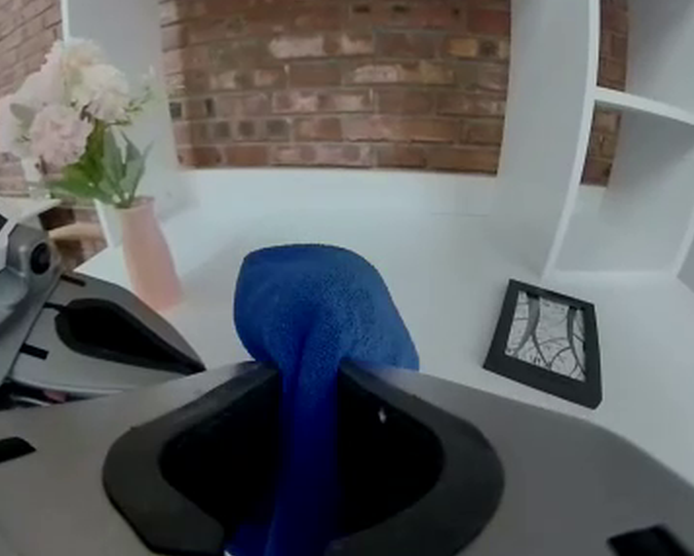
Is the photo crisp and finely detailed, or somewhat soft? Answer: The photo is somewhat soft, with fine details slightly blurred.
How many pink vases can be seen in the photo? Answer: There is one pink vase.
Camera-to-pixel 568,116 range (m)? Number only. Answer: 0.293
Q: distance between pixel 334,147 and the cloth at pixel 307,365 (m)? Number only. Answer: 0.587
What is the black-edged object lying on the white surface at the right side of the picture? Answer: A picture frame
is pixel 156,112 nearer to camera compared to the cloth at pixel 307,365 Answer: No.
